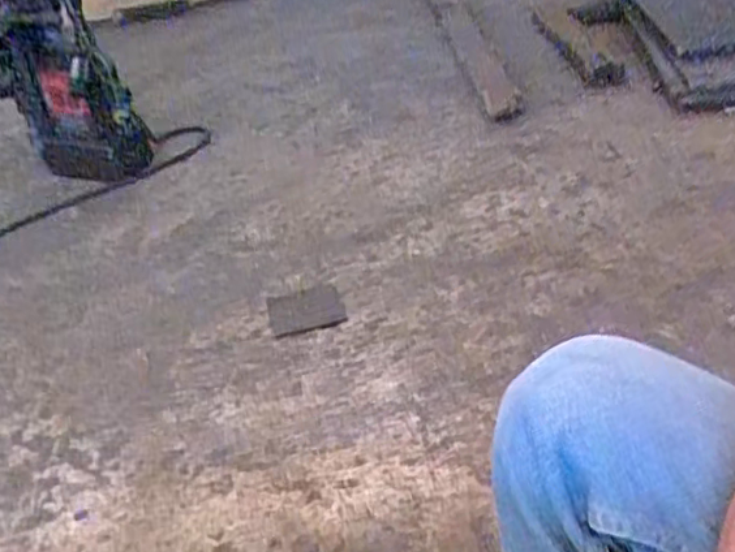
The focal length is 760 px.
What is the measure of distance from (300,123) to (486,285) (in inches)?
31.09

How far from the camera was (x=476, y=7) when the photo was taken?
2.32 m

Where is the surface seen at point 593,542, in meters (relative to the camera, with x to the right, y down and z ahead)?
(0.124, 0.146, 0.420)

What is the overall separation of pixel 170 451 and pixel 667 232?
0.91m

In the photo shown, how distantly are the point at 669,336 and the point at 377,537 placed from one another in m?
0.56

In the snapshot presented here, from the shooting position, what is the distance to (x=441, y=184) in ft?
5.04

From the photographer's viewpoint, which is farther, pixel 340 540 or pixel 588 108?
pixel 588 108

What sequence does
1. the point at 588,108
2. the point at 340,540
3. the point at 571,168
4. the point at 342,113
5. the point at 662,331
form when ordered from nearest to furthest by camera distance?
1. the point at 340,540
2. the point at 662,331
3. the point at 571,168
4. the point at 588,108
5. the point at 342,113

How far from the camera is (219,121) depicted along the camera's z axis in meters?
1.51

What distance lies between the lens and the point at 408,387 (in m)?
1.05

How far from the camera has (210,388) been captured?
107.4cm

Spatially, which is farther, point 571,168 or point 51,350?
point 571,168

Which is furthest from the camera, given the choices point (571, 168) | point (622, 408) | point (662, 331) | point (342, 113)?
point (342, 113)

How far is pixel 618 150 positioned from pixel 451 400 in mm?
857

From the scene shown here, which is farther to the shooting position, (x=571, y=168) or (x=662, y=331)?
(x=571, y=168)

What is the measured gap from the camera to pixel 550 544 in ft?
1.43

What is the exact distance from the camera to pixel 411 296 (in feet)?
4.03

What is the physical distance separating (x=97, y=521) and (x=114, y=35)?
801 mm

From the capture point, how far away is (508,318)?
1164 mm

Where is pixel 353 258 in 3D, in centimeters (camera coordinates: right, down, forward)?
(-2.4, -3.0, 131.2)

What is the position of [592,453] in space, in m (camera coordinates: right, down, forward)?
(0.120, 0.095, 0.409)

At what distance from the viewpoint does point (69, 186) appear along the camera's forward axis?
1554 millimetres

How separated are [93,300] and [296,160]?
49.7cm
